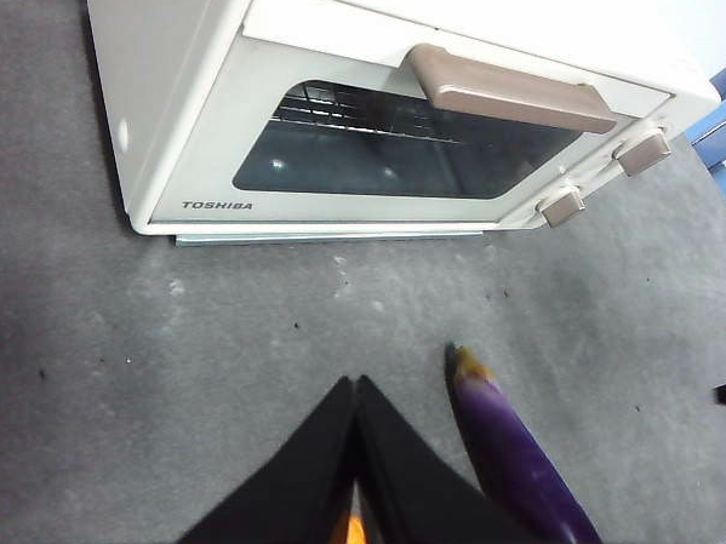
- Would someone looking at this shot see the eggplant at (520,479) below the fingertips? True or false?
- true
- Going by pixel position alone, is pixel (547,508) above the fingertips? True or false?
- false
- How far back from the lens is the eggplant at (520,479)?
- 35.7 centimetres
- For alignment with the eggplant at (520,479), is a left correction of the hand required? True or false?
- false
